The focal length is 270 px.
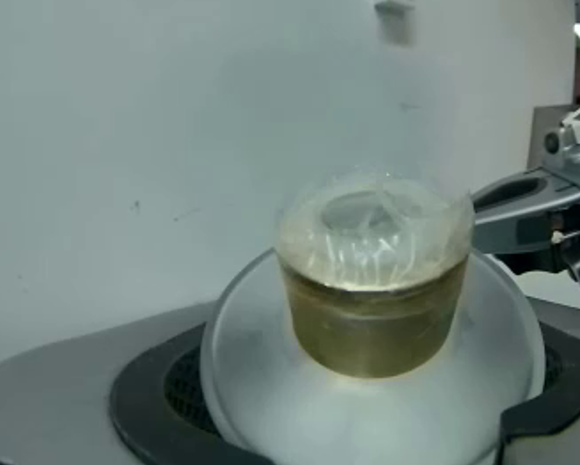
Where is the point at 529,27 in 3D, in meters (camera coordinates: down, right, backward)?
(-0.827, 0.980, -0.607)

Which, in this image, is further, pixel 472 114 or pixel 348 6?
pixel 472 114

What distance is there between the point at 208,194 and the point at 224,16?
288mm

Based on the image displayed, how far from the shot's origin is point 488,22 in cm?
51.8

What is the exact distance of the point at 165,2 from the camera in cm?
29.7

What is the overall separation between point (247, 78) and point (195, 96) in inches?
3.43

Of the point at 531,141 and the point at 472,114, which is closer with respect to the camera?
the point at 472,114

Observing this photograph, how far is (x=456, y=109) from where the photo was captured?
611 millimetres

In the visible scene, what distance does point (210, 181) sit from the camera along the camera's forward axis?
1.475ft

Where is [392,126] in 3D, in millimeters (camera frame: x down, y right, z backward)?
(-239, 232, -547)

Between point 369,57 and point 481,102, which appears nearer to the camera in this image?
point 369,57

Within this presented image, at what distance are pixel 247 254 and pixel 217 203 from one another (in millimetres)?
122

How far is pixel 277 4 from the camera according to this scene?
1.143ft

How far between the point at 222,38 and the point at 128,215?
31.2 centimetres

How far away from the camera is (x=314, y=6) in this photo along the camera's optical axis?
36.6cm

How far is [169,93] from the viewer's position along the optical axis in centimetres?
36.3

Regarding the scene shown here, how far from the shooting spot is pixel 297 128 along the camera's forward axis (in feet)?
1.53
